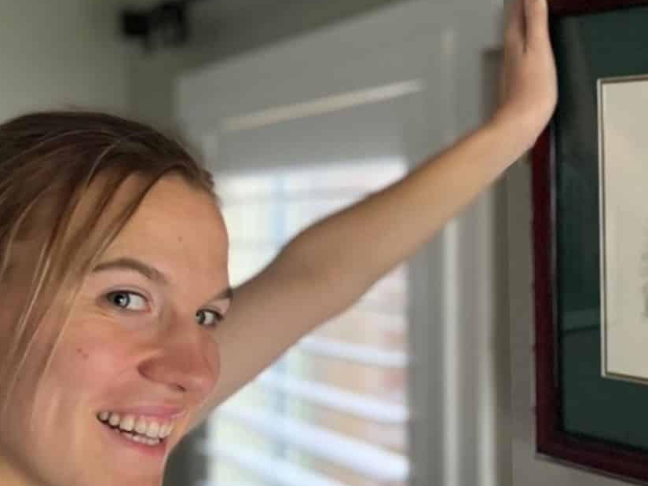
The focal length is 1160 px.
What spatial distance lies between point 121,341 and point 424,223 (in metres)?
0.31

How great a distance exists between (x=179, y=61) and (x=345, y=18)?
2.56ft

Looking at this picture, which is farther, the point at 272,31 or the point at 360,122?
the point at 272,31

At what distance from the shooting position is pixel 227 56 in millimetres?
2324

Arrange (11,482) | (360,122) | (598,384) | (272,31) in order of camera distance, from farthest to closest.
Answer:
(272,31), (360,122), (11,482), (598,384)

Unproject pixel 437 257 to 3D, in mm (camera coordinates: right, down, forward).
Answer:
(156, 19, 1593)

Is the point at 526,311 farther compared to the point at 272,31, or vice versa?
the point at 272,31

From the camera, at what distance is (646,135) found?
704 millimetres

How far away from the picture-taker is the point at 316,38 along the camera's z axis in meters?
1.90

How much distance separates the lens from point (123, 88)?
2.80 meters

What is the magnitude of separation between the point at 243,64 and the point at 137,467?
1.41 meters

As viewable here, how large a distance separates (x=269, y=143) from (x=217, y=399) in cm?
98

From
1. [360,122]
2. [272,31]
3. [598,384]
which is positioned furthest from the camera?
[272,31]

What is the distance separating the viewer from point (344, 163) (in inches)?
72.9

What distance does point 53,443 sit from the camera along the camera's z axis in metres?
0.81

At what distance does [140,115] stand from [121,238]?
2.00m

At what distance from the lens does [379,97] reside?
5.73 ft

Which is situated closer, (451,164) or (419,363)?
(451,164)

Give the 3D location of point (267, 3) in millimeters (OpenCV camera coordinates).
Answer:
(-98, -428, 2124)

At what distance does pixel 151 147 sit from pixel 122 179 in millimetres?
61

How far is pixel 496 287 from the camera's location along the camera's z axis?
150 cm

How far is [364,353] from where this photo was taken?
1.80m

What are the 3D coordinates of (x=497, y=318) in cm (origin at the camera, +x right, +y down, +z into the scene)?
(23, 10, 149)
